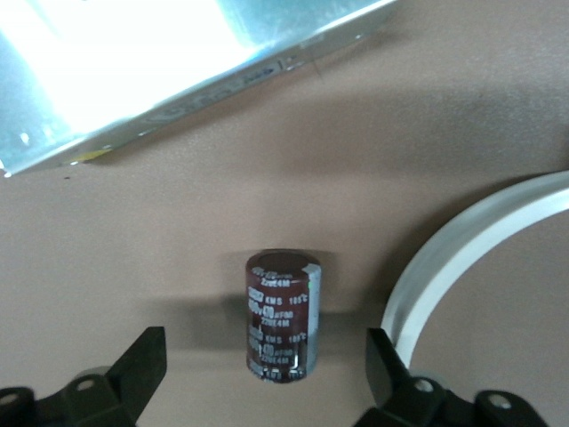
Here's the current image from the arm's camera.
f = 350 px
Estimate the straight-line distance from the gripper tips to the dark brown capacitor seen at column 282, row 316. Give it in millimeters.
44
